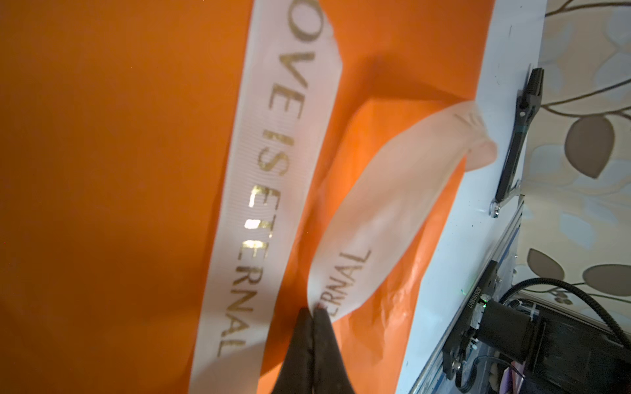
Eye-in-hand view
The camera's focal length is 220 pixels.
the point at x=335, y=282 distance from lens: 8.8 cm.
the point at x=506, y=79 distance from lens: 27.1 cm.
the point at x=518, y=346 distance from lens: 29.6 cm.
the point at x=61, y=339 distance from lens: 5.9 cm.
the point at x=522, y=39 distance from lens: 28.2 cm.
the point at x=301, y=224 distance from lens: 9.1 cm.
